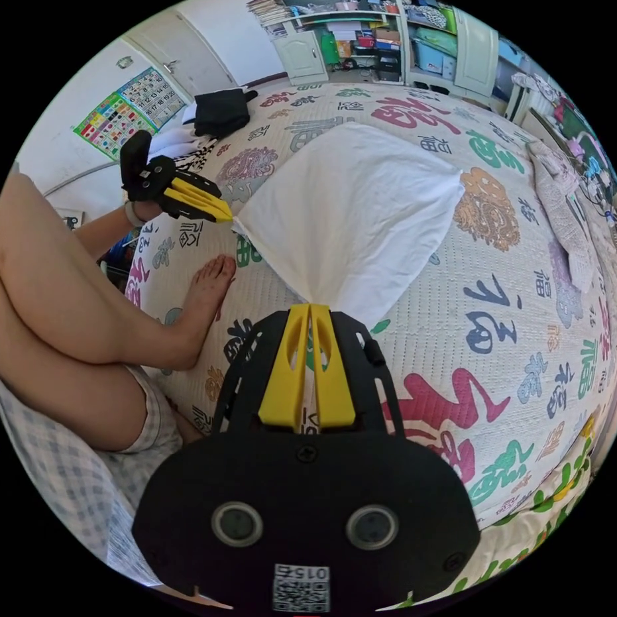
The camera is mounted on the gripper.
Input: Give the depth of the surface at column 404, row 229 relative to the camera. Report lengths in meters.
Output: It's roughly 0.247 m from the lens.
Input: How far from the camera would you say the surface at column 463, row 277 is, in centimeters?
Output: It's about 21.7 cm away.
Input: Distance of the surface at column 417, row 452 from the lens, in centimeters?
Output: It's about 4.2 cm away.
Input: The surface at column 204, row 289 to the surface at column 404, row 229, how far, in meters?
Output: Roughly 0.379 m.
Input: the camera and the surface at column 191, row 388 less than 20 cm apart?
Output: No
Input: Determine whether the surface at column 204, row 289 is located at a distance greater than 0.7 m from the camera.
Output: No
